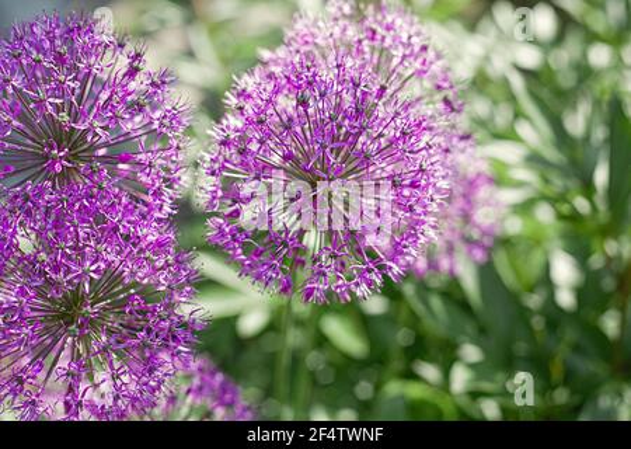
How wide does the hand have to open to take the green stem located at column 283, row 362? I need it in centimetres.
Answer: 0.7 centimeters
